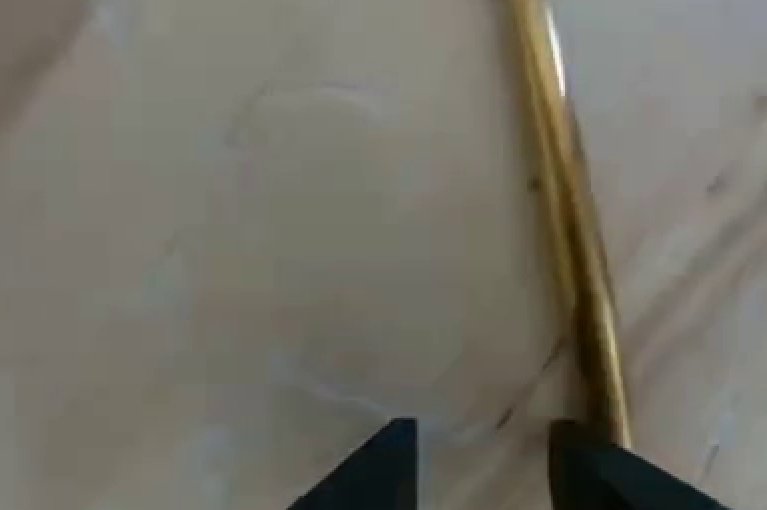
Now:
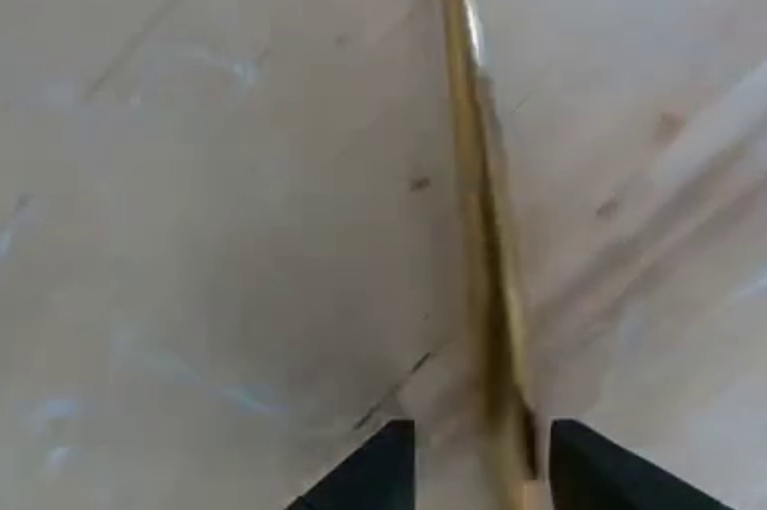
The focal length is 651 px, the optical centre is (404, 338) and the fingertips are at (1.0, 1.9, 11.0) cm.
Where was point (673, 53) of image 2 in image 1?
[757, 37]
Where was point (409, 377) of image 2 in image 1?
[540, 376]
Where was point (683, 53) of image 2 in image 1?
[766, 36]
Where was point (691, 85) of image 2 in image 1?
out of view
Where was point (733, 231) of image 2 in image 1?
out of view
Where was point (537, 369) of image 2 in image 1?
[651, 364]
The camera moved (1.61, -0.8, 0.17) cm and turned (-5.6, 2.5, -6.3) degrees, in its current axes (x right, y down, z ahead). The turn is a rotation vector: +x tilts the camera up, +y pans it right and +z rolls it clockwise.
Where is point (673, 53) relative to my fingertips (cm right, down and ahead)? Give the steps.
Match in image 1: (757, 37)
Lens distortion: small
Without the rotation = (757, 37) rotated by (5.6, -2.5, 6.3) degrees = (772, 6)
Shift in x = 772 - 673 = 99 px
Pixels from centre = 772 - 404 = 368 px
Depth = (focal length * move right - pixels from centre * move ahead) / shift = (651 * 1.61 - 368 * 0.17) / 99 = (1048.11 - 62.56) / 99 = 985.55 / 99 = 10.0 cm
Right of the camera = (x - centre x) * depth / focal length = (673 - 404) * 10.0 / 651 = 4.1 cm
Down from the camera = (y - centre y) * depth / focal length = (53 - 338) * 10.0 / 651 = -4.4 cm
Offset = (right, down, depth) - fingertips = (4.1, -4.4, 10.0) - (1.0, 1.9, 11.0) = (3.1, -6.3, -1.0) cm
If I closed now, would that point be between the fingertips? no
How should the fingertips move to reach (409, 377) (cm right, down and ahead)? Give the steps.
Match in image 1: (540, 376)
Lens distortion: small
Without the rotation = (540, 376) rotated by (5.6, -2.5, 6.3) degrees = (509, 325)
Shift in x = 509 - 409 = 100 px
Pixels from centre = 509 - 404 = 105 px
Depth = (focal length * move right - pixels from centre * move ahead) / shift = (651 * 1.61 - 105 * 0.17) / 100 = (1048.11 - 17.85) / 100 = 1030.26 / 100 = 10.3 cm
Right of the camera = (x - centre x) * depth / focal length = (409 - 404) * 10.3 / 651 = 0.1 cm
Down from the camera = (y - centre y) * depth / focal length = (377 - 338) * 10.3 / 651 = 0.6 cm
Offset = (right, down, depth) - fingertips = (0.1, 0.6, 10.3) - (1.0, 1.9, 11.0) = (-0.9, -1.3, -0.7) cm
If I closed now, would that point be between the fingertips? maybe
